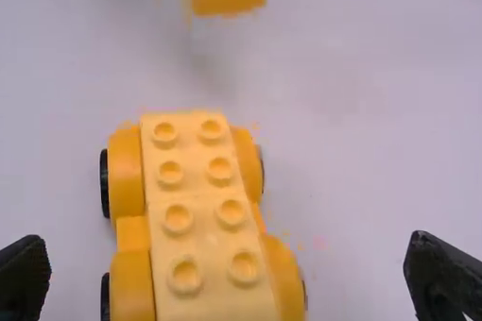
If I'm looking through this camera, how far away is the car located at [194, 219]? 4.3 inches.
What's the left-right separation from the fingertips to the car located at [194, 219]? Left by 0.4 inches.
